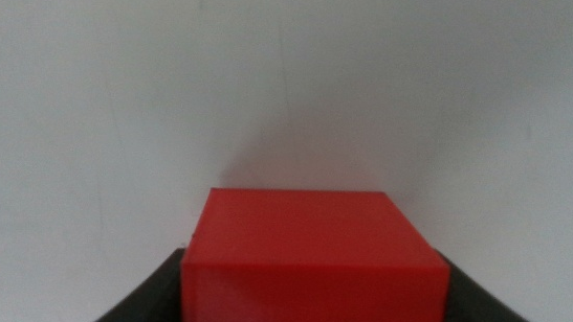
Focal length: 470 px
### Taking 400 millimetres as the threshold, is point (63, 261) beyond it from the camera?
No.

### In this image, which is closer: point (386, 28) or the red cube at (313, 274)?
The red cube at (313, 274).

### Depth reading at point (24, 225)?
138 millimetres.

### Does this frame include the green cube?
No.

